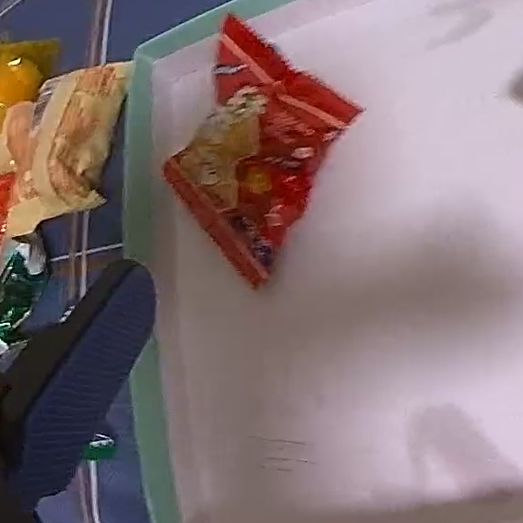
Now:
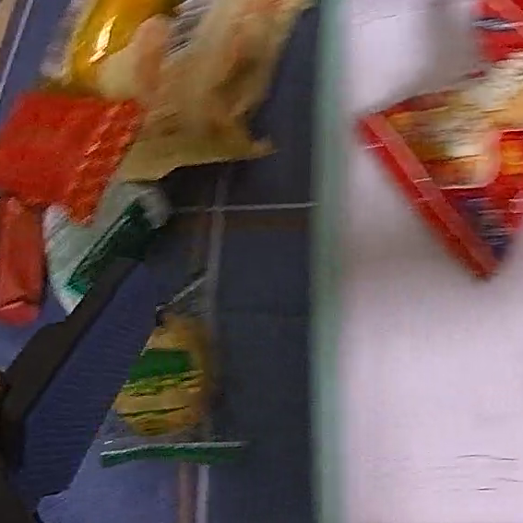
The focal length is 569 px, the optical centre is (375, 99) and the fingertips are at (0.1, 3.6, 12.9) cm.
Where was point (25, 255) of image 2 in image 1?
out of view
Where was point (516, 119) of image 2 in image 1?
[240, 148]
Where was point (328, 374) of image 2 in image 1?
[156, 377]
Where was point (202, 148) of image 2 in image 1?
[54, 205]
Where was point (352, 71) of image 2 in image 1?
[163, 123]
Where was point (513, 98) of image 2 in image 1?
[230, 131]
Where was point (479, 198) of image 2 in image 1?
[241, 218]
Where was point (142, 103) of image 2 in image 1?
[16, 174]
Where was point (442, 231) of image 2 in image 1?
[223, 249]
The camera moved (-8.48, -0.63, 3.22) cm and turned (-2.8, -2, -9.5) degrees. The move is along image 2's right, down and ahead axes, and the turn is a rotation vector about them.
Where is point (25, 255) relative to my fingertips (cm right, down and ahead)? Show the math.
In image 1: out of view, so can't triangulate
Estimated depth ≈ 22.9 cm
Right of the camera ≈ -16.9 cm
Down from the camera ≈ 7.5 cm
From the fingertips = (right, down, depth) − fingertips = (-16.9, 7.5, 22.9) − (0.1, 3.6, 12.9) = (-17.0, 3.9, 10.0) cm
Is that point where the fingertips would close? no
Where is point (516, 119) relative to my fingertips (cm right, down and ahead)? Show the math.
In image 1: (240, 148)
Lens distortion: small
Without the rotation = (240, 148) rotated by (2.8, 2, 9.5) degrees = (257, 99)
Shift in x = 257 − 516 = -259 px
Pixels from centre = 257 − 375 = -118 px
Depth = (focal length × move right − pixels from centre × move ahead) ÷ shift = (569 × (-8.48) − (-118) × 3.22) ÷ (-259) = (-4825.12 − (-379.96)) ÷ (-259) = -4445.16 ÷ (-259) = 17.2 cm
Right of the camera = (x − centre x) × depth ÷ focal length = (516 − 375) × 17.2 ÷ 569 = 4.3 cm
Down from the camera = (y − centre y) × depth ÷ focal length = (119 − 99) × 17.2 ÷ 569 = 0.6 cm
From the fingertips = (right, down, depth) − fingertips = (4.3, 0.6, 17.2) − (0.1, 3.6, 12.9) = (4.2, -3.0, 4.3) cm
Is that point where the fingertips would close? no
